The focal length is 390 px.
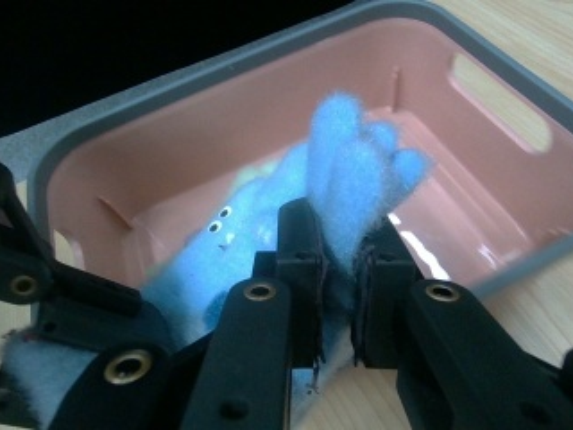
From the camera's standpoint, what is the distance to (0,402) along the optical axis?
0.321 feet

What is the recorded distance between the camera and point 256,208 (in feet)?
0.359

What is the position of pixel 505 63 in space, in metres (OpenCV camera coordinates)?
(0.117, -0.081, 0.205)

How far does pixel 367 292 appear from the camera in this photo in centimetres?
7.7

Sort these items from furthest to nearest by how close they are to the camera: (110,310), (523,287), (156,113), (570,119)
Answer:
(156,113), (523,287), (570,119), (110,310)

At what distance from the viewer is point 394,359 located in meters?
0.078

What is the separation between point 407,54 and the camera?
27.3cm

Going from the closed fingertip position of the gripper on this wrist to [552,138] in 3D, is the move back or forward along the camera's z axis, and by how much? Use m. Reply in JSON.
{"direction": "forward", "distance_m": 0.084}

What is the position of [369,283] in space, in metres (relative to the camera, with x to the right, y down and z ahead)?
(0.016, 0.013, 0.076)

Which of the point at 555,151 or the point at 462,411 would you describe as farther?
the point at 555,151

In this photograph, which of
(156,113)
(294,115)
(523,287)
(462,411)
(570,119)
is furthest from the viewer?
(294,115)

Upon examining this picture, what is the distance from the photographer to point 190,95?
9.89 inches

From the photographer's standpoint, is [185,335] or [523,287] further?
[523,287]

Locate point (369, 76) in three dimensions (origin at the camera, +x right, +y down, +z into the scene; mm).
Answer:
(63, -105, 292)

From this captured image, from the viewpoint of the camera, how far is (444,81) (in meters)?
0.258

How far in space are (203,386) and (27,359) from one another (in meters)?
0.078

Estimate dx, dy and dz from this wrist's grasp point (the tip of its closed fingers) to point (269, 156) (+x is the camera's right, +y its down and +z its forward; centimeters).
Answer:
(-2.3, -5.3, 19.9)

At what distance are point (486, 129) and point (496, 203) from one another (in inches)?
1.99

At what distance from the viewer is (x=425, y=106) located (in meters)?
0.289

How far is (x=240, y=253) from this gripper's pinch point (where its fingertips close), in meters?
0.023

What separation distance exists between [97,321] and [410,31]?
10.10 inches

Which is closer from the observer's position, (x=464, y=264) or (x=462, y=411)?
(x=462, y=411)

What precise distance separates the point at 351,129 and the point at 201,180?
0.228 m

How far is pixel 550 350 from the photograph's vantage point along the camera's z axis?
0.682ft

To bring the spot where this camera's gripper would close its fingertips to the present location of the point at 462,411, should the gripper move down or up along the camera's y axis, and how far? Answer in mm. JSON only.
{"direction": "down", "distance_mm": 18}

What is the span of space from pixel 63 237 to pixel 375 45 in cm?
23.8

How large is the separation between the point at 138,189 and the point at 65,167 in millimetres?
53
